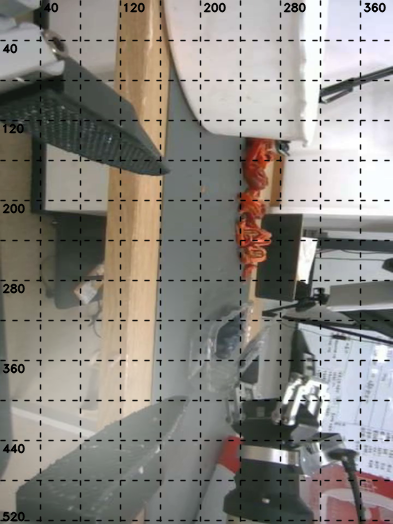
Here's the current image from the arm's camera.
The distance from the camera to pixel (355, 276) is 253 cm.
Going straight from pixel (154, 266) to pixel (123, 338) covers 7 cm.
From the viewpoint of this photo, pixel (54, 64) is 6 cm away.
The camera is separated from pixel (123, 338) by 22 cm.
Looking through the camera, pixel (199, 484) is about 43 cm away.
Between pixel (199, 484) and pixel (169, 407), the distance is 44 cm.
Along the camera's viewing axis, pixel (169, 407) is 11 cm out.
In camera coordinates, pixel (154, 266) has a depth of 24 cm.
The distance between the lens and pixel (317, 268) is 268 cm.
